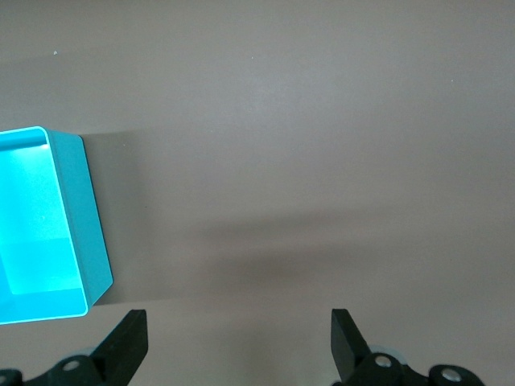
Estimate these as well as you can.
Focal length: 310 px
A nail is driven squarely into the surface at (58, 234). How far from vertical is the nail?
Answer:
0 degrees
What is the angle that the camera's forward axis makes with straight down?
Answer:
10 degrees
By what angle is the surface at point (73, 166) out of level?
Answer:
83 degrees
